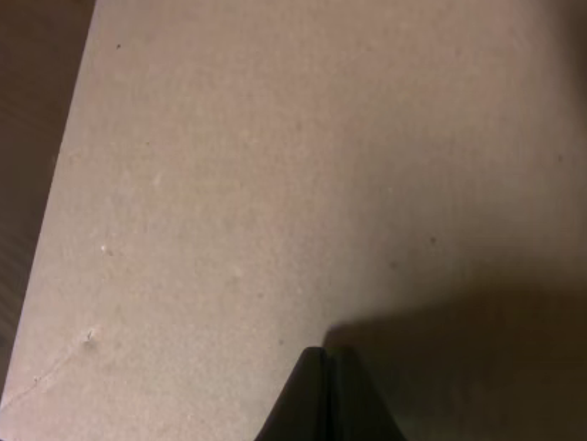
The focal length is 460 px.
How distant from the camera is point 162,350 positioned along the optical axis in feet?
0.34

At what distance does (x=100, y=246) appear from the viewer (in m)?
0.11

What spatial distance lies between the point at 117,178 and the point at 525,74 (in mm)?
92

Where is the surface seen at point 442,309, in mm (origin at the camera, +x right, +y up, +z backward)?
(29, -17, -87)

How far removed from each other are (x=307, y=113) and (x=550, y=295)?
0.198 feet

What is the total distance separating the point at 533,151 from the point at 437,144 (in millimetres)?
18

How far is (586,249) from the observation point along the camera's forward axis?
8.1cm

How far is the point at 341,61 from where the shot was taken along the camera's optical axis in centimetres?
9.8

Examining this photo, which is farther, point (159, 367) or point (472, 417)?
point (159, 367)

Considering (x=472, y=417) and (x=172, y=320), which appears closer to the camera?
(x=472, y=417)

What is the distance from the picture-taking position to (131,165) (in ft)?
0.36

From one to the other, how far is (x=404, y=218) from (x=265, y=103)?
40 mm

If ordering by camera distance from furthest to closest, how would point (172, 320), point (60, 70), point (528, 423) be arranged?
1. point (60, 70)
2. point (172, 320)
3. point (528, 423)

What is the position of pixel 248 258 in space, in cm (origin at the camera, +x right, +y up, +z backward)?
(-0.9, -0.8, -10.0)

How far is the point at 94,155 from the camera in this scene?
0.11 meters

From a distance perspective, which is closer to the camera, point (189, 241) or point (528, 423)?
point (528, 423)

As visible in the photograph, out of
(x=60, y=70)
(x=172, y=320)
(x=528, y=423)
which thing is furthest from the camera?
(x=60, y=70)

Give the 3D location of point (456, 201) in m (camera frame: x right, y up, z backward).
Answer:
(0.032, 0.004, -0.088)

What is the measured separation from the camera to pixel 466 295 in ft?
0.28

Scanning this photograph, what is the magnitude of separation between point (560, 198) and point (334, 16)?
0.06 m

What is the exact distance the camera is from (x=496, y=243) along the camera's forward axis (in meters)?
0.09

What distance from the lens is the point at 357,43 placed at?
9.8cm
